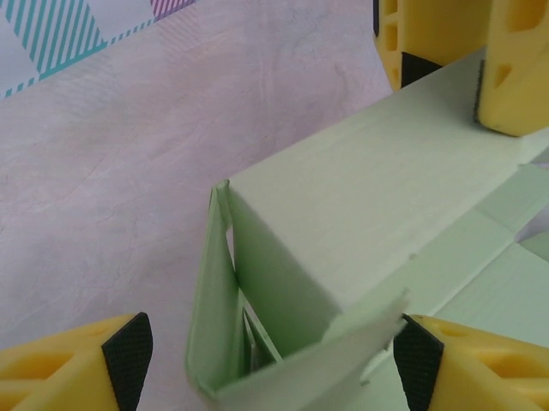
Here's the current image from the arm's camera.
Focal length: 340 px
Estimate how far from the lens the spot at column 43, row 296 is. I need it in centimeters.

17.1

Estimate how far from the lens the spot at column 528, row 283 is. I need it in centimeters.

16.4

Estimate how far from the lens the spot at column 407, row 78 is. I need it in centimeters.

12.3

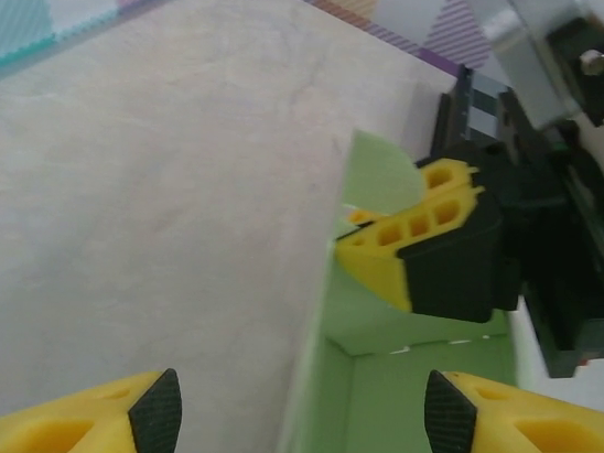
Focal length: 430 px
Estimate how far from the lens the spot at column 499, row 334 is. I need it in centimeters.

19.9

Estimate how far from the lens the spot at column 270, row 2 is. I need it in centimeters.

55.2

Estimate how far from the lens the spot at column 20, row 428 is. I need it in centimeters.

6.6

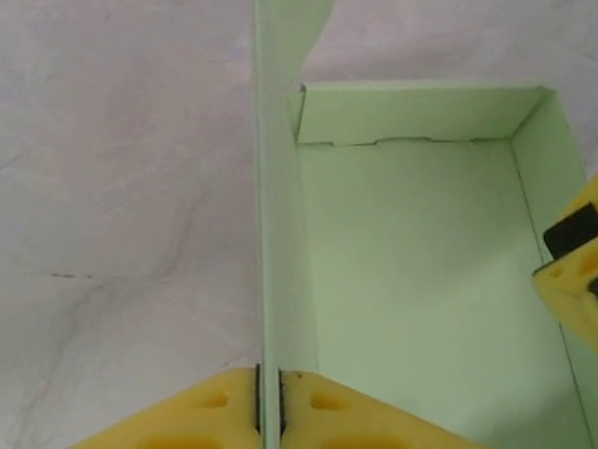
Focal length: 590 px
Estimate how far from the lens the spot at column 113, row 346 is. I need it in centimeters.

23.3

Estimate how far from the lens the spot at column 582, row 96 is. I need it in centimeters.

28.7

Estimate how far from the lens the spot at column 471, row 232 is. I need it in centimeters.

26.0

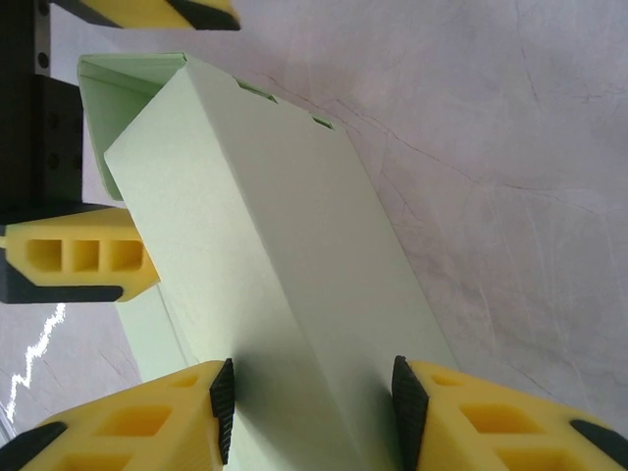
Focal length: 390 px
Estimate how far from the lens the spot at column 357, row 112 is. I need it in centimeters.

17.4

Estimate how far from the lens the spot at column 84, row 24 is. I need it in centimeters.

25.9

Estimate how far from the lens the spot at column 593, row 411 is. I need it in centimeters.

14.0

